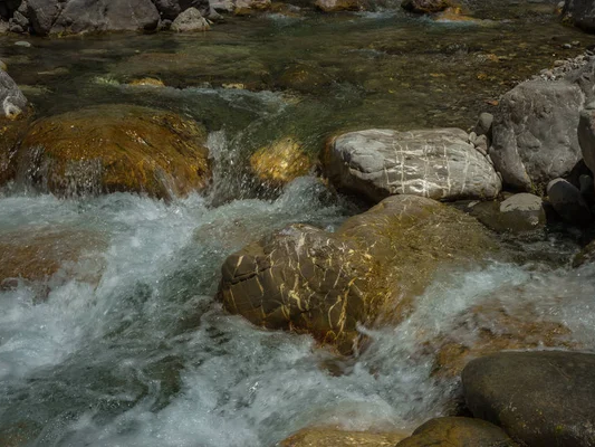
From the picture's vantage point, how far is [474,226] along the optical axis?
7.53 m

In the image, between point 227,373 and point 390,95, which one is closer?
point 227,373

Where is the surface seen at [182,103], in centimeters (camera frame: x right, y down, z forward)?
(-174, -181, 1063)

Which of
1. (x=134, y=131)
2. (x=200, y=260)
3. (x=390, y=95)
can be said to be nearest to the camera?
(x=200, y=260)

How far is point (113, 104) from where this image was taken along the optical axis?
33.5 feet

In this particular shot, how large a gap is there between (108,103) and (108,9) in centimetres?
687

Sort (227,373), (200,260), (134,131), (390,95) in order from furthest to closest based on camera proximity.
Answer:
1. (390,95)
2. (134,131)
3. (200,260)
4. (227,373)

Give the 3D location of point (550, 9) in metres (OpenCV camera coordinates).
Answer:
(6.68, -5.64, 18.39)

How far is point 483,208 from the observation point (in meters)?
7.94

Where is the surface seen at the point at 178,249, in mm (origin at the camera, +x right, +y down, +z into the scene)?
(-1357, 298, 7990)

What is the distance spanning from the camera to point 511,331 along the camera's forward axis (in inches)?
222

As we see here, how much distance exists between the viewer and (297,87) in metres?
11.5

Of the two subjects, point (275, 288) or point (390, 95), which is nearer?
point (275, 288)

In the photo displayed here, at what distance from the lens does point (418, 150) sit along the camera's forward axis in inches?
328

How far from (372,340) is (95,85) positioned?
7541 mm

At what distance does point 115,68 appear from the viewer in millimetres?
12653

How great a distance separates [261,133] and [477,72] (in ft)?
15.2

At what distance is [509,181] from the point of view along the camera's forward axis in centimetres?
828

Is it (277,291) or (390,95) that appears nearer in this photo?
(277,291)

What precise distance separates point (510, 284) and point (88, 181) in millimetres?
5237

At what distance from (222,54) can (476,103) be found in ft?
18.0

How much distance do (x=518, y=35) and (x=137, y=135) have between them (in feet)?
31.3

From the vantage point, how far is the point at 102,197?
8749mm
